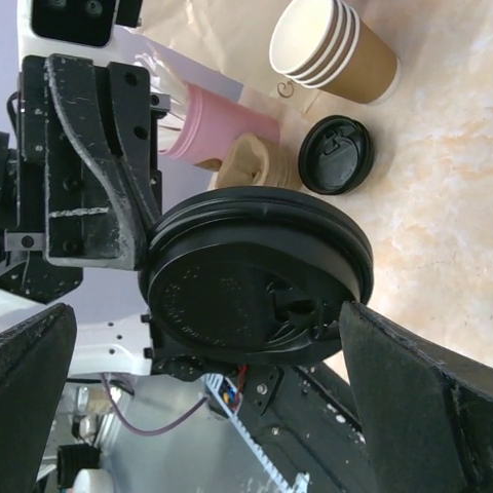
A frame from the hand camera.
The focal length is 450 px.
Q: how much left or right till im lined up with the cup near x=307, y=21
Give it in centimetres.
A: 9.3 centimetres to the right.
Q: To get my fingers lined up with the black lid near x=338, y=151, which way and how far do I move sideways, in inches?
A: 5.7 inches to the right.
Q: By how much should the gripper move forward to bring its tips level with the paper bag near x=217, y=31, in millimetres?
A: 437 millimetres.
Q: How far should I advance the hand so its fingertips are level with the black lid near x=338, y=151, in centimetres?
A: 34.5 centimetres.
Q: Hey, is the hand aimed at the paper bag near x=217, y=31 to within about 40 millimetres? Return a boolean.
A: False
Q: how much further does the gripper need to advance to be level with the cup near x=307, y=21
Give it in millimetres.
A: 380 millimetres.
